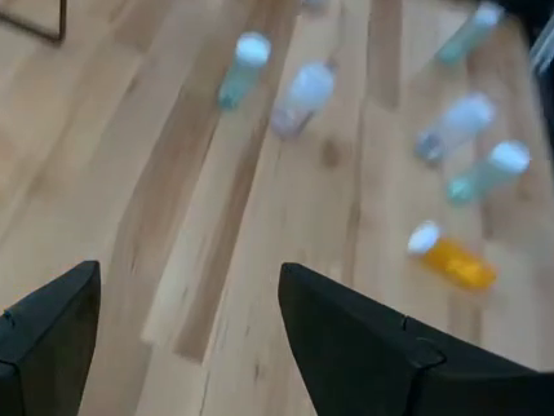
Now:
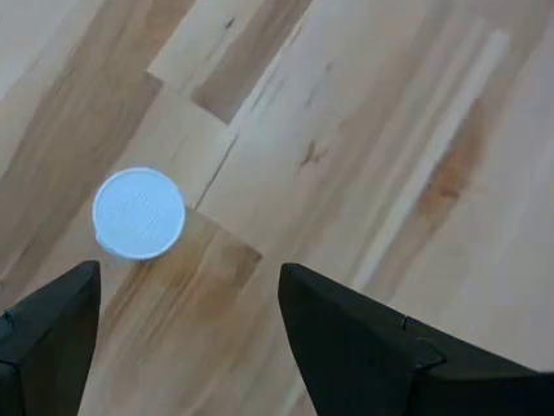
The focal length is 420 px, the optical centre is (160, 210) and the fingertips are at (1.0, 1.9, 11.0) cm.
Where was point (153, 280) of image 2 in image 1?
out of view
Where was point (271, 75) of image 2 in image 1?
[219, 320]
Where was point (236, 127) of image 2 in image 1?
[207, 364]
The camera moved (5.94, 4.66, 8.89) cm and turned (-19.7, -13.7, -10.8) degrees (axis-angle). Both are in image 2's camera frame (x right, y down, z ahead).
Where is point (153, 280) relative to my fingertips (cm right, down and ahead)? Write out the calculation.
Match in image 1: out of view, so can't triangulate
Estimated depth ≈ 17.9 cm
Right of the camera = (x - centre x) × depth / focal length = (153 - 160) × 17.9 / 420 = -0.3 cm
Down from the camera = (y - centre y) × depth / focal length = (280 - 210) × 17.9 / 420 = 3.0 cm
From the fingertips = (right, down, depth) - fingertips = (-0.3, 3.0, 17.9) - (1.0, 1.9, 11.0) = (-1.3, 1.1, 6.9) cm
Would the fingertips close on that exact spot? no
